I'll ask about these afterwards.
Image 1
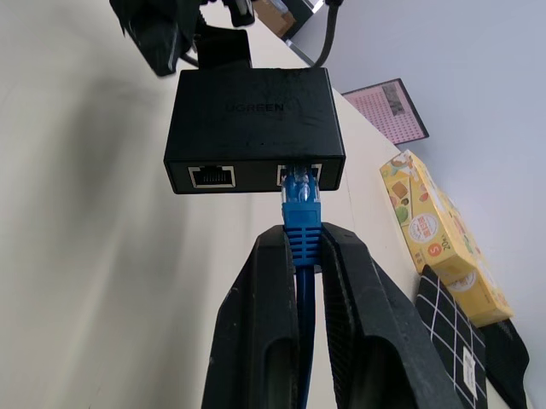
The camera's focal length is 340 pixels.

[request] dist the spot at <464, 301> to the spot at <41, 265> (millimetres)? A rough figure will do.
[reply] roughly 501 millimetres
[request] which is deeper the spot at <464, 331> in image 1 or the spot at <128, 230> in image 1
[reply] The spot at <464, 331> in image 1 is further away.
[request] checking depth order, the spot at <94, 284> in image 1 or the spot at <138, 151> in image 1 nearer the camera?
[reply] The spot at <94, 284> in image 1 is closer.
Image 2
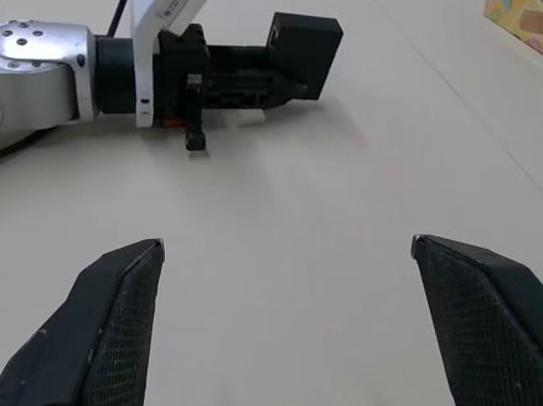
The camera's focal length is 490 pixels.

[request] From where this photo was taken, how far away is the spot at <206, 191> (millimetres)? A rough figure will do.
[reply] Looks like 289 millimetres.
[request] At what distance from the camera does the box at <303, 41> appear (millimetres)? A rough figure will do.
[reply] Roughly 317 millimetres.
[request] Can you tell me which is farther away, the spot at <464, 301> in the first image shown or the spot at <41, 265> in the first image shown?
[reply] The spot at <464, 301> in the first image shown is farther.
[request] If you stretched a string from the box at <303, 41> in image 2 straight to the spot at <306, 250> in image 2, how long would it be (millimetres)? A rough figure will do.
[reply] Around 140 millimetres.
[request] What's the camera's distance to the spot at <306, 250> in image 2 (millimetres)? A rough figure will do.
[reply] Maybe 263 millimetres.
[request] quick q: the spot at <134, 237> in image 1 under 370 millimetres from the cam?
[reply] yes
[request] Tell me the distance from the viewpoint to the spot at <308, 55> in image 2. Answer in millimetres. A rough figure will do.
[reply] 326 millimetres.
